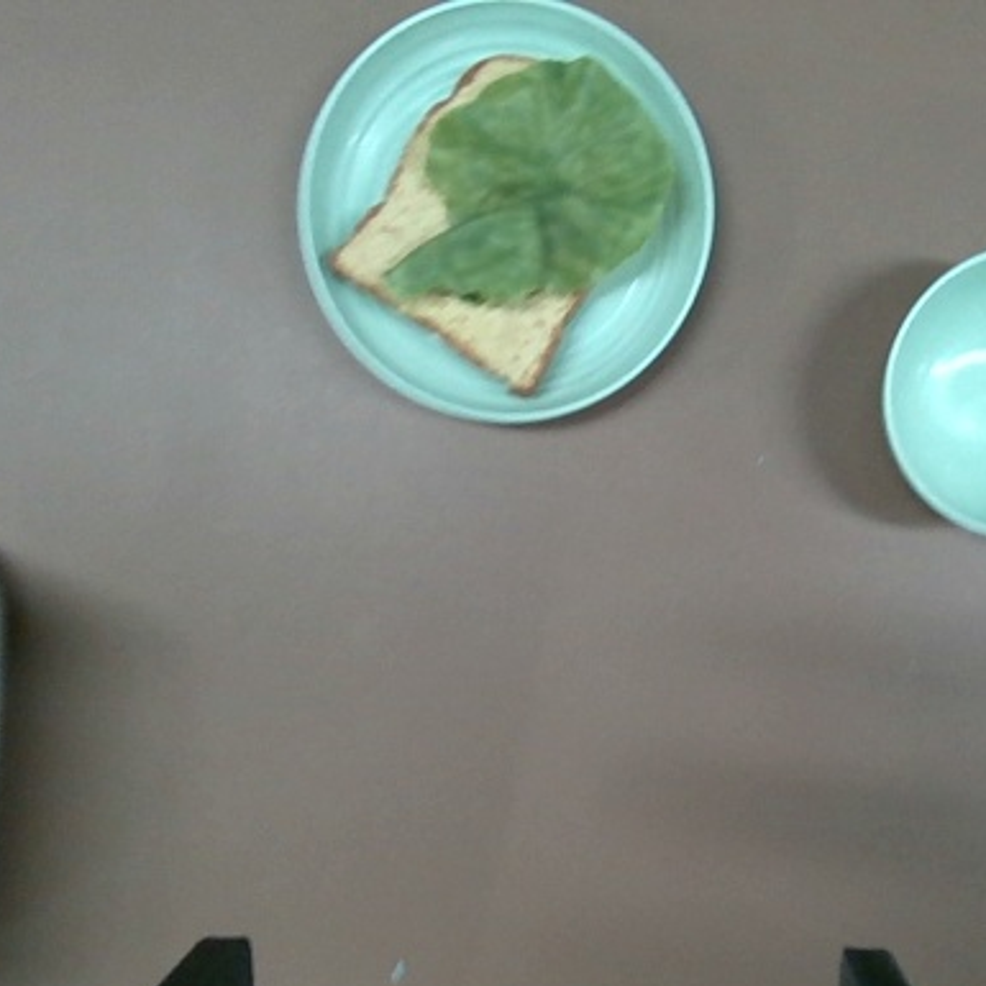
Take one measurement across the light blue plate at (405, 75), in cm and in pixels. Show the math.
Physical span ~ 20.0 cm
Opposite edges: (298, 211), (713, 211)
Span in pixels = 713 - 298 = 415 px
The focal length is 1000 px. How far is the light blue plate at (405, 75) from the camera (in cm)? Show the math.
Depth = focal length * physical span / span in pixels = 1000 * 20.0 / 415 = 48.2 cm
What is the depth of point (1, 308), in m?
0.497
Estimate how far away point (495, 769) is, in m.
0.530
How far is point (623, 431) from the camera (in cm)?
51.0
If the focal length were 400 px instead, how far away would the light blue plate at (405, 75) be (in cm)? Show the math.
Depth = focal length * physical span / span in pixels = 400 * 20.0 / 415 = 19.3 cm
